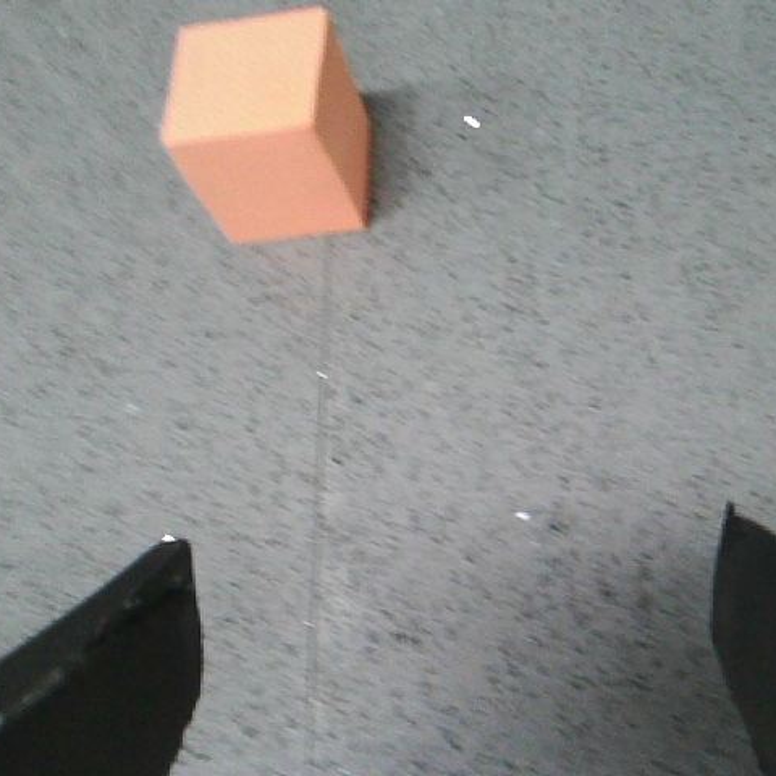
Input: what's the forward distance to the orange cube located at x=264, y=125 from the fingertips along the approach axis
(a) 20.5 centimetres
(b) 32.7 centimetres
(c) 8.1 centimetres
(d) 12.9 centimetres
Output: a
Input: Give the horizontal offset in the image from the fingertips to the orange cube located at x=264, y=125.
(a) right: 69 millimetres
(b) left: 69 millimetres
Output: b
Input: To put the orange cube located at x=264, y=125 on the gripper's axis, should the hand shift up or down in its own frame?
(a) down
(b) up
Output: b
